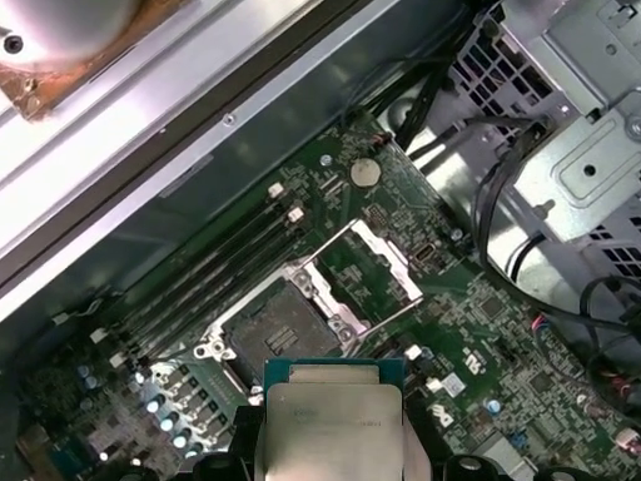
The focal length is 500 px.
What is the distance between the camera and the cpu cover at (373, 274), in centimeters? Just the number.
33.4
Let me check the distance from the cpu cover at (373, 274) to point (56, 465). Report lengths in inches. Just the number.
9.3
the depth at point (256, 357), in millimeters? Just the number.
326
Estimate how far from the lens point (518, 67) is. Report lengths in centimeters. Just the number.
27.7
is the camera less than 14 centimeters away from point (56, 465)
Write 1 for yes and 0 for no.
0
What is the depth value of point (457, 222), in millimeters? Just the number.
337
